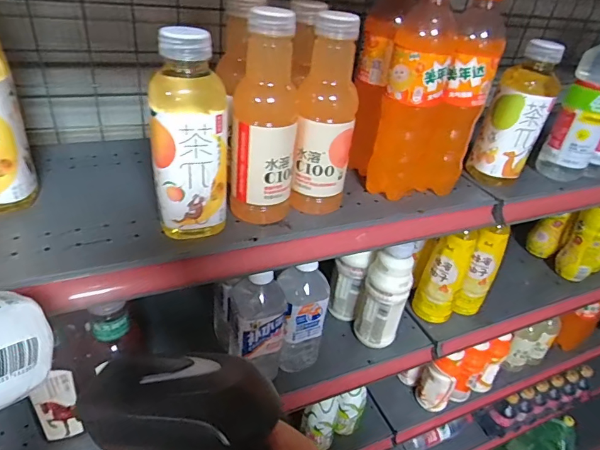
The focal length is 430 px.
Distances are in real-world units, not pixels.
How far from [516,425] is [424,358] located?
2.426 ft

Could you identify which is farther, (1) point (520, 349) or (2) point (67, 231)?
(1) point (520, 349)

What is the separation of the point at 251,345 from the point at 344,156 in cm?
27.0

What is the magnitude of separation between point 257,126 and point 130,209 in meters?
0.160

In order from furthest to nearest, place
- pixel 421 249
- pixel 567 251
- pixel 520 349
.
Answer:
pixel 520 349, pixel 567 251, pixel 421 249

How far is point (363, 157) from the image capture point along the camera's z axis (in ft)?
1.823

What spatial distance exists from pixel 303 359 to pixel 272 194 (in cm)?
32.2

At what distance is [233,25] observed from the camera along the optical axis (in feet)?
1.419

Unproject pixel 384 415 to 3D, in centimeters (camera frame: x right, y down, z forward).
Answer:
(17.7, 39.9, 89.4)

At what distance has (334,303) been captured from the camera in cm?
71.7

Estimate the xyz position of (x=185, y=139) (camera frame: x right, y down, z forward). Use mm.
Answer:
(-94, -70, 353)

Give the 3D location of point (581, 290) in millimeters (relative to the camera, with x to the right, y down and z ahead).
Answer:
(596, 139, 903)

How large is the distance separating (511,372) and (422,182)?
0.715 m

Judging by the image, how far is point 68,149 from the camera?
0.542m

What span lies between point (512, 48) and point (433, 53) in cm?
48.5

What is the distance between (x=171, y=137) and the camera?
350mm

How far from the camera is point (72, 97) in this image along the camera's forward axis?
551 millimetres

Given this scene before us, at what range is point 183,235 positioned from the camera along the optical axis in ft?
1.371

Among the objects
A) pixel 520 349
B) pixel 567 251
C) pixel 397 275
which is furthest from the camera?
pixel 520 349

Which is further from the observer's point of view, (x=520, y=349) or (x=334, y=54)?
(x=520, y=349)

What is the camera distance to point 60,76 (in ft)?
1.726

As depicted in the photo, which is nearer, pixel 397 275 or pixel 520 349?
pixel 397 275

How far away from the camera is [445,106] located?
47.1cm
